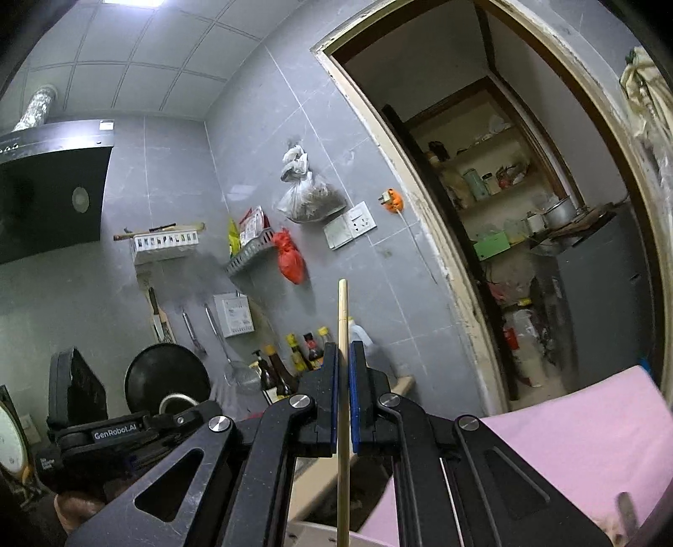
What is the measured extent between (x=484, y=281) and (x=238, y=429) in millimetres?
1494

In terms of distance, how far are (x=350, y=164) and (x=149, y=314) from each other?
2.696 feet

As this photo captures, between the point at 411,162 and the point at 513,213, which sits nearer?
the point at 411,162

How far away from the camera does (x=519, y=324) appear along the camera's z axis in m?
1.283

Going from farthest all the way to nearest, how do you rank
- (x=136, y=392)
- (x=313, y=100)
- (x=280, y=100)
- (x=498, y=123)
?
(x=498, y=123), (x=280, y=100), (x=313, y=100), (x=136, y=392)

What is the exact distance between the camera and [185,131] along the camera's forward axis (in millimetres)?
1040

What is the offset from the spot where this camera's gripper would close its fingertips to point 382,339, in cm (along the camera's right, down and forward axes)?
(13.7, 13.9, 65.9)

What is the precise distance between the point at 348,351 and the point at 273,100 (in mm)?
1109

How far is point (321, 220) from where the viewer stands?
0.824 metres

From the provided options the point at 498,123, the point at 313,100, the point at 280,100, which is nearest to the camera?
the point at 313,100

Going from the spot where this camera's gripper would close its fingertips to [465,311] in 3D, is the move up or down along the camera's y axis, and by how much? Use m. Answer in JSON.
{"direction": "down", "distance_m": 0.038}

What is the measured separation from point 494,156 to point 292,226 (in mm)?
1642

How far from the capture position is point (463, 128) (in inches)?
61.83

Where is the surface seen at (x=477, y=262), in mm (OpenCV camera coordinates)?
(817, -126, 1369)

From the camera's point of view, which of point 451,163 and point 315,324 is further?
point 451,163

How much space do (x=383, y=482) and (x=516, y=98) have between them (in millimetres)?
2266

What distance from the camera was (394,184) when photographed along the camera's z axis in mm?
680

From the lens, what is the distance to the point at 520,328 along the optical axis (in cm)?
126.0

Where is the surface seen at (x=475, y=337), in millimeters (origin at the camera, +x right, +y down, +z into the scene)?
(381, 150, 638)

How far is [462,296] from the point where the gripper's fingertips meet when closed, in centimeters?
61.4

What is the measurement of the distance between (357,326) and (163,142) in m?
1.247

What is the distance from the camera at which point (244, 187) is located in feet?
3.351

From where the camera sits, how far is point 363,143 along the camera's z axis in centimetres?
69.9

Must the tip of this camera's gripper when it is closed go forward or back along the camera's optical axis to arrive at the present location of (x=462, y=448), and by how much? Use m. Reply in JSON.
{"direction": "back", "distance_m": 0.074}

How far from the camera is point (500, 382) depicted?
2.110 ft

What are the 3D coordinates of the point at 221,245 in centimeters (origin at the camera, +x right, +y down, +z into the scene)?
(-50.8, -16.3, 103.1)

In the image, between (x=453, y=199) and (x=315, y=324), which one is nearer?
(x=315, y=324)
